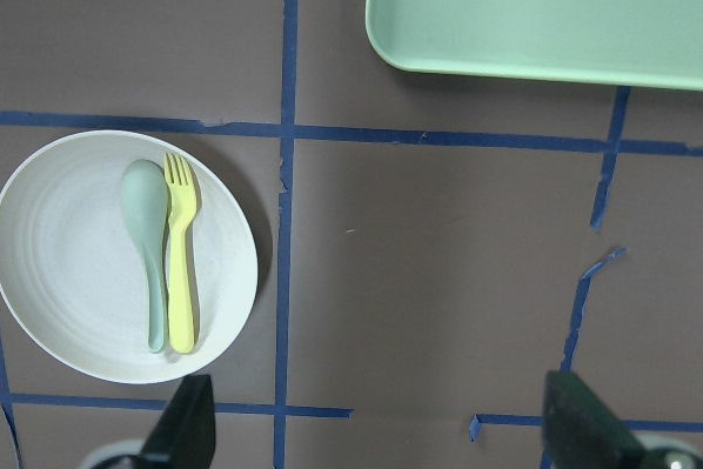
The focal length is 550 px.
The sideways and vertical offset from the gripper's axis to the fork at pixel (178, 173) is 14 centimetres to the left and 5 centimetres up.
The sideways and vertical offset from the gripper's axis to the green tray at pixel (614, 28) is 17 centimetres to the right and 15 centimetres up.
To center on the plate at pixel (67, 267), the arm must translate left.
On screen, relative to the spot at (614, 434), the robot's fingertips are higher.
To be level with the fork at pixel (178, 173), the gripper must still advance 26 centimetres.
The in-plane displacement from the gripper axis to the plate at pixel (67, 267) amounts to 23 centimetres to the left and 3 centimetres down.
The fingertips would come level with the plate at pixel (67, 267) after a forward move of 28 centimetres.
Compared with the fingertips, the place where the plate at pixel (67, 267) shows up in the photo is higher.
